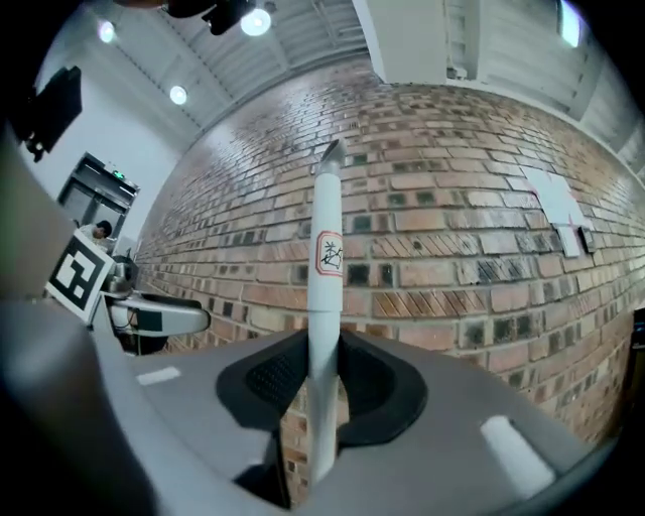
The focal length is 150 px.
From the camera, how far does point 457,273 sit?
0.815 ft

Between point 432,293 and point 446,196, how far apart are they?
0.243m

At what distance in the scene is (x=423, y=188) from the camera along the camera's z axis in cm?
32.9

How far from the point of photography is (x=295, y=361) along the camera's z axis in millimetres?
81

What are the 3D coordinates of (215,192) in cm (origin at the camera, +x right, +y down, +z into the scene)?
(-63.8, -36.4, 73.9)

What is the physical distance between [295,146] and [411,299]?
71.7 cm

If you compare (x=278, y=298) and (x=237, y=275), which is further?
(x=237, y=275)

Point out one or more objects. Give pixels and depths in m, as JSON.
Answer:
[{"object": "handle", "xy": [326, 301], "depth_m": 0.097}]

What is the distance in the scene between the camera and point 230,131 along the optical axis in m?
1.298

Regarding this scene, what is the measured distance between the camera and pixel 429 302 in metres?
0.253

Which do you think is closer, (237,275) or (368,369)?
(368,369)

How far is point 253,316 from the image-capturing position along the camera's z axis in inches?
14.84

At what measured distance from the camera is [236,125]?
1.316 metres

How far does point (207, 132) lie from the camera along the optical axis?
8.482 ft

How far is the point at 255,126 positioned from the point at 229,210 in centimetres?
93.5

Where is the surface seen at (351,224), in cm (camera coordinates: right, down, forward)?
(6.5, -7.7, 36.6)

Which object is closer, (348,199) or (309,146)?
(348,199)

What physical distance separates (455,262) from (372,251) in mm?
178
